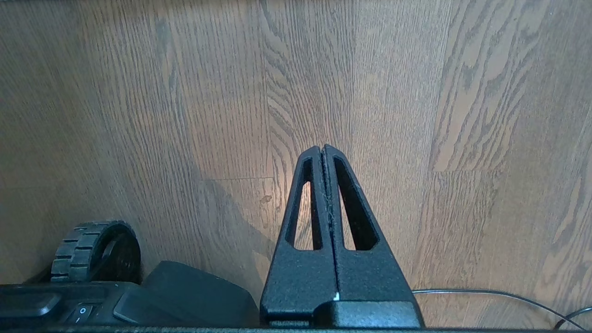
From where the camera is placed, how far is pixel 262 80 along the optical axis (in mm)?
424

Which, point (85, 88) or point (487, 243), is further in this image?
point (487, 243)

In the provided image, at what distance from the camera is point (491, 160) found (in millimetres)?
466

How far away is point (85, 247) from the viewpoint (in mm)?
423

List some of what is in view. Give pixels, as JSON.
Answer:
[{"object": "thin cable", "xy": [486, 292]}]

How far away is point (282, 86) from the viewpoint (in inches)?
16.79

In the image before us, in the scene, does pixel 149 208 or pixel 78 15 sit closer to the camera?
pixel 78 15

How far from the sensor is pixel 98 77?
426 millimetres

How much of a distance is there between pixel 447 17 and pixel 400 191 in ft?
0.840

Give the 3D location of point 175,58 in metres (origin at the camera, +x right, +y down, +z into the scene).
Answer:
(-0.168, -0.150, 0.414)

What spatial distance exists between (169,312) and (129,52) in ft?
1.142

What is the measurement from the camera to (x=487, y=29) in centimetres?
39.3

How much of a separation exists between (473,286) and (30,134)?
80.9 centimetres

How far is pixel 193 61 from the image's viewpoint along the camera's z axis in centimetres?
41.5

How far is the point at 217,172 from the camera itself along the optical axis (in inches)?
19.00

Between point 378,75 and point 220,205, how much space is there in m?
0.324

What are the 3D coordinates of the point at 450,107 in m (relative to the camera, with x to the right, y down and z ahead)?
(0.225, -0.086, 0.433)

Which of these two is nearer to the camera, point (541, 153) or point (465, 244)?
point (541, 153)
